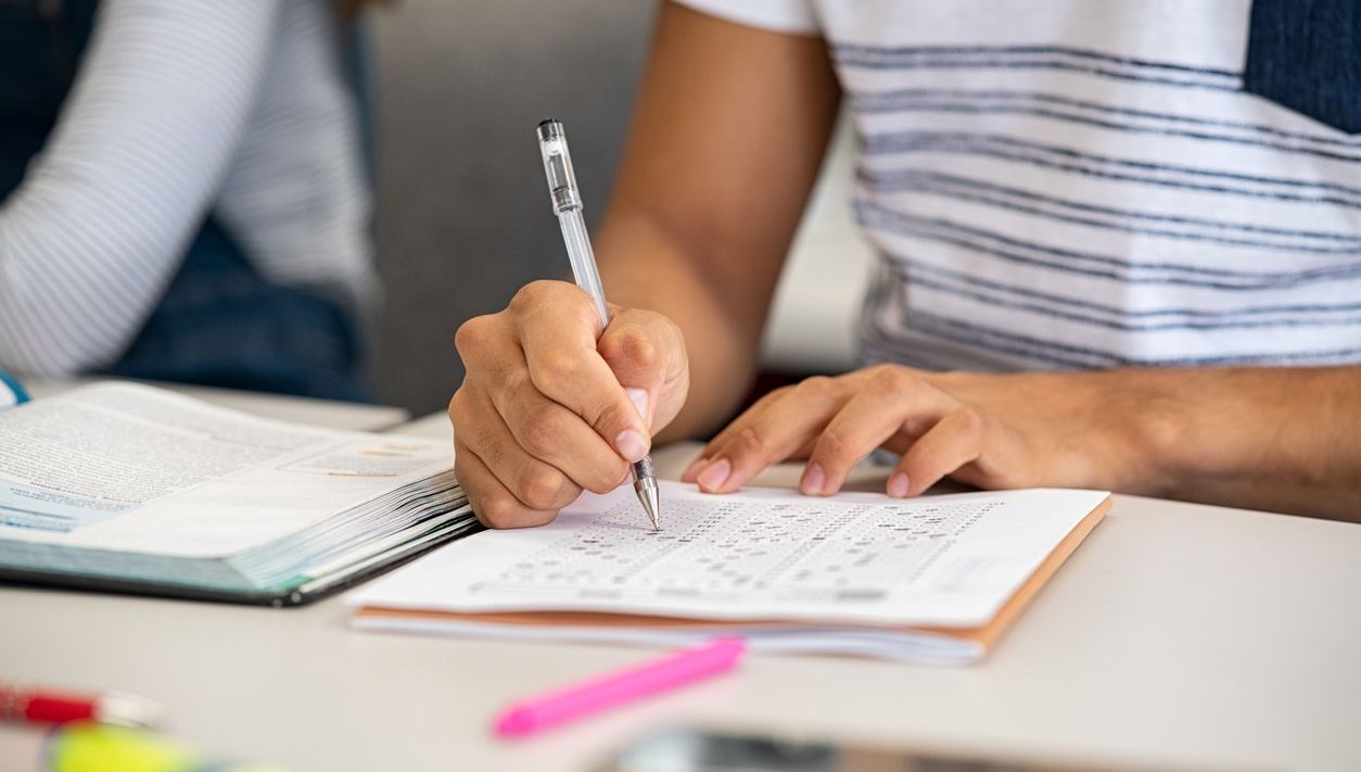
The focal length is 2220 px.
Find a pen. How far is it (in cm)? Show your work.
Pixel: (584, 269)
Edge pixels: (543, 123), (658, 527)
Size in pixels = √((658 − 543)² + (527 − 123)²) = 420 px
True size ≈ 15.4 cm
Depth = focal length × true size / size in pixels = 2220 × 15.4 / 420 = 81.4 cm
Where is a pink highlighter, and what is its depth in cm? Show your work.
Pixel: (620, 687)
Edge pixels: (494, 729), (745, 647)
Size in pixels = √((745 − 494)² + (729 − 647)²) = 264 px
True size ≈ 7.6 cm
Depth = focal length × true size / size in pixels = 2220 × 7.6 / 264 = 63.9 cm
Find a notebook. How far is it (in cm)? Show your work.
Pixel: (750, 574)
Edge pixels: (347, 596), (1098, 520)
Size in pixels = √((1098 − 347)² + (596 − 520)²) = 755 px
True size ≈ 24.5 cm
Depth = focal length × true size / size in pixels = 2220 × 24.5 / 755 = 72.0 cm
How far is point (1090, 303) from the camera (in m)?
1.012
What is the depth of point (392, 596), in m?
0.712
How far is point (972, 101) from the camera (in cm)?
104.5
